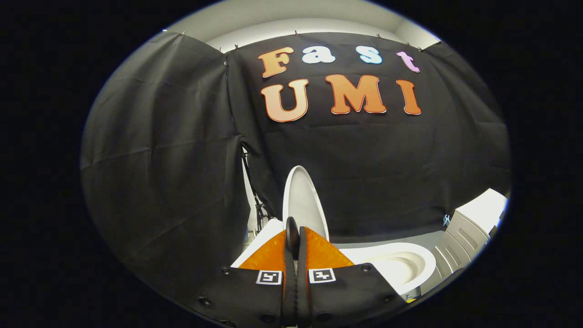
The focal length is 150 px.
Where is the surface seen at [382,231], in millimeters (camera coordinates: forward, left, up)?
(1112, -809, -654)

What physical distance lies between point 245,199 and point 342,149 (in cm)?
96.2

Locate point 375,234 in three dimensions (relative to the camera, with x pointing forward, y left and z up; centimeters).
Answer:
(114.2, -75.5, -69.8)

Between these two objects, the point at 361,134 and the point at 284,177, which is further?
the point at 284,177

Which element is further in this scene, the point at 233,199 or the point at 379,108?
the point at 233,199

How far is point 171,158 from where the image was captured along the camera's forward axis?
61.1 cm

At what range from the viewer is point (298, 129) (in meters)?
1.06

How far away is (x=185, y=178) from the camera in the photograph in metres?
0.70

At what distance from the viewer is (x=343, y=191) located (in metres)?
1.10

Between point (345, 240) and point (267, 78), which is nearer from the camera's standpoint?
point (267, 78)

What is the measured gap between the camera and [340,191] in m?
1.11

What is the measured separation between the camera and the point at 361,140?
95.3 centimetres

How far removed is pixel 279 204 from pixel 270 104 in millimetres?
1080

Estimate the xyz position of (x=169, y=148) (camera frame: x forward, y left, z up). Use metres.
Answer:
(0.593, 0.692, 0.137)

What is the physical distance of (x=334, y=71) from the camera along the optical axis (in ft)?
2.78

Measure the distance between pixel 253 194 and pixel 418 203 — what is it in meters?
1.57

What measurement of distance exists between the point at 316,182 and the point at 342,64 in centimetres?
111.6

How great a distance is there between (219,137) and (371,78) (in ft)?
4.10

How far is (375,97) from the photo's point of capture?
830 millimetres

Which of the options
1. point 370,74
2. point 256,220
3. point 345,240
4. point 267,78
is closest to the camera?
point 370,74

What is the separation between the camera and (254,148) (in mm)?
1247

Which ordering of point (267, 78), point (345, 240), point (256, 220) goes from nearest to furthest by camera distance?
point (267, 78), point (345, 240), point (256, 220)

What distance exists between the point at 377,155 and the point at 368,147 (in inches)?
3.71
